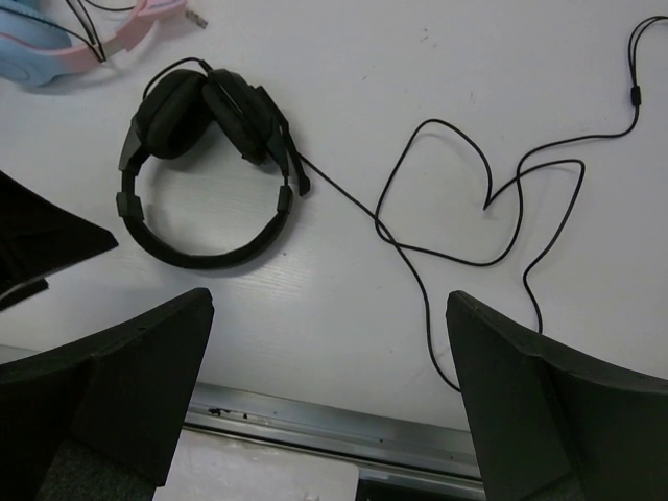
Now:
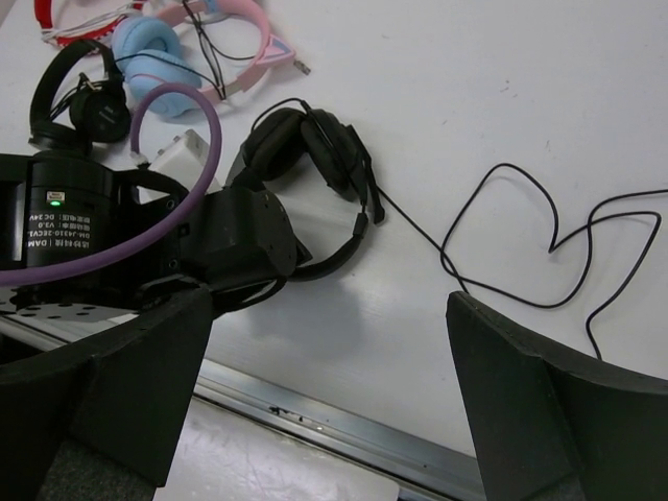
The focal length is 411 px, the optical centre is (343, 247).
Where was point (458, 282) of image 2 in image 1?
[396, 249]
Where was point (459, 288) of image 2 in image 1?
[398, 256]
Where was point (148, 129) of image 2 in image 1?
[7, 103]
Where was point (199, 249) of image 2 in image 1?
moved
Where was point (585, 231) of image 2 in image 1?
[514, 184]
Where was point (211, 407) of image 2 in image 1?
hidden
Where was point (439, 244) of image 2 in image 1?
[373, 211]
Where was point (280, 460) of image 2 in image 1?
[228, 465]
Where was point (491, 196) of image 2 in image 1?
[420, 155]
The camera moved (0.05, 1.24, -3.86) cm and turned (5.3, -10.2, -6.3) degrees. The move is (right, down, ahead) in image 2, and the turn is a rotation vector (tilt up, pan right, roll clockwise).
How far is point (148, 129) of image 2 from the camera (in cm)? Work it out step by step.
Match in image 1: (7, 103)
Lens distortion: small
With the camera's turn undone = (7, 103) rotated by (-5.3, 10.2, 6.3) degrees = (134, 131)
Disparity in x = 134 - 148 = -14 px
Pixels from centre = 134 - 343 = -209 px
Depth = (focal length × move right - pixels from centre × move ahead) / disparity = (411 × 0.05 - (-209) × (-3.86)) / (-14) = (20.55 - 806.74) / (-14) = -786.19 / (-14) = 56.2 cm
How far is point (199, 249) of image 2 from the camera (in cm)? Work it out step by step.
Match in image 1: it moved, so can't triangulate
Depth by eye ≈ 22.9 cm
